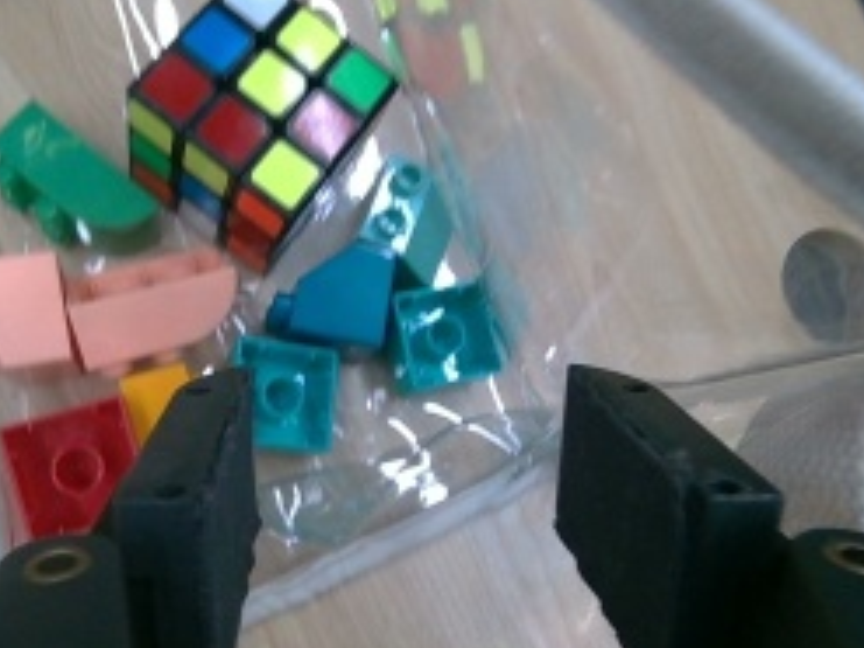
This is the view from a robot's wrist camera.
Question: Counting pixel columns from the left edge, does the red square block @ <71, 450> sit in a lower-numbered column than the cube puzzle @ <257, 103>?
[1] yes
[2] no
Answer: [1] yes

Question: Would a coin placed midway between the yellow block @ <148, 380> and the teal block @ <411, 225> be on the left of the teal block @ <411, 225> in the photo?
[1] yes
[2] no
Answer: [1] yes

Question: Putting the yellow block @ <148, 380> and the teal block @ <411, 225> in a lunchbox without changing their sideways order in the image, on which side does the yellow block @ <148, 380> end up: left or right?
[1] left
[2] right
Answer: [1] left

Question: Knock the red square block @ <71, 450> into the cube puzzle: which way does the cube puzzle go on camera, left or right?
[1] right
[2] left
Answer: [1] right

Question: If fog creeps into the image from the bottom edge, which of the cube puzzle or the teal block @ <411, 225> is swallowed first?
[1] the teal block
[2] the cube puzzle
Answer: [1] the teal block

Question: Viewed upside down, would the yellow block @ <148, 380> look lower in the photo than the cube puzzle?
[1] yes
[2] no
Answer: [2] no

